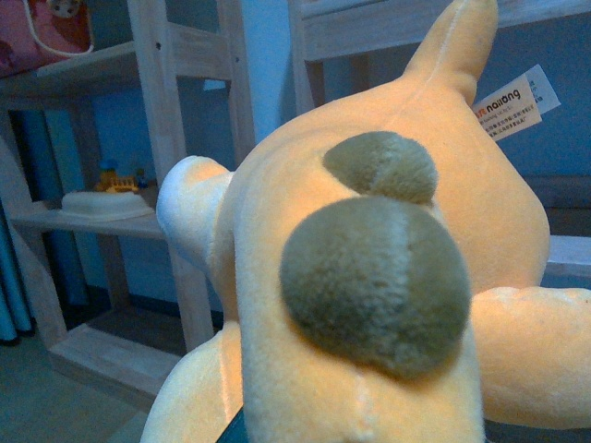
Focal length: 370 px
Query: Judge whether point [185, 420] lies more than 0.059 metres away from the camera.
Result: Yep.
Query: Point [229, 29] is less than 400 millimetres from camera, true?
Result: Nope.
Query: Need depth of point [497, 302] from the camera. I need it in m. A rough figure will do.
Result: The camera is 0.11 metres from point [497, 302].
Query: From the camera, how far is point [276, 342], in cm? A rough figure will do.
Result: Roughly 6 centimetres from the viewpoint.
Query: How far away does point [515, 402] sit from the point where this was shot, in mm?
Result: I'd estimate 103 millimetres.
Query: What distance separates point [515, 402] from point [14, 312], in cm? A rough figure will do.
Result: 161 centimetres or so.
